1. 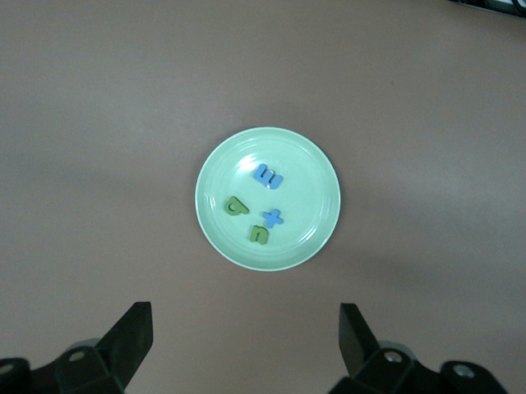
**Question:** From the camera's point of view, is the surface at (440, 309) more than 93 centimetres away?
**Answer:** No

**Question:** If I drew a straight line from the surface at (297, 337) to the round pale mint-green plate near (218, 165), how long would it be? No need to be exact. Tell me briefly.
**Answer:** Straight line: 29 centimetres.

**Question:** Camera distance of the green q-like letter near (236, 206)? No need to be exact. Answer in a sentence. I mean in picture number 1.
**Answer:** I'd estimate 46 centimetres.

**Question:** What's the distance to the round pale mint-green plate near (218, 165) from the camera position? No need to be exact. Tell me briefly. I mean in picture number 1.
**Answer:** Roughly 45 centimetres.

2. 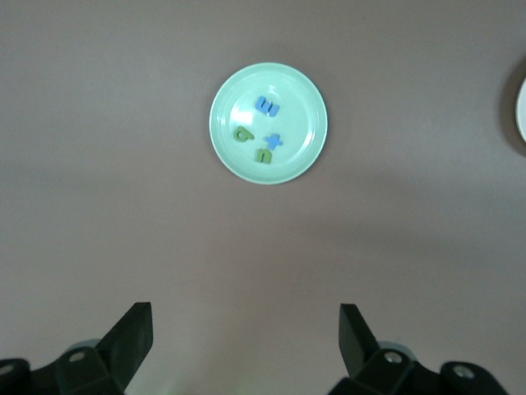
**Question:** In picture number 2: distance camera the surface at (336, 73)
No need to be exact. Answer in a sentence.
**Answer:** That's 54 centimetres.

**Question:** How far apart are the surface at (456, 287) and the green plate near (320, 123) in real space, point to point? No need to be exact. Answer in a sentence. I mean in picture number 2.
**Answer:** I get 41 centimetres.

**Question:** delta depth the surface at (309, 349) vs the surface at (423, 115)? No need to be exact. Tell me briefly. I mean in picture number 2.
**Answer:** 10 centimetres more distance.

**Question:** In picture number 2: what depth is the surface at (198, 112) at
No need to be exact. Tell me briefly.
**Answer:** Around 56 centimetres.

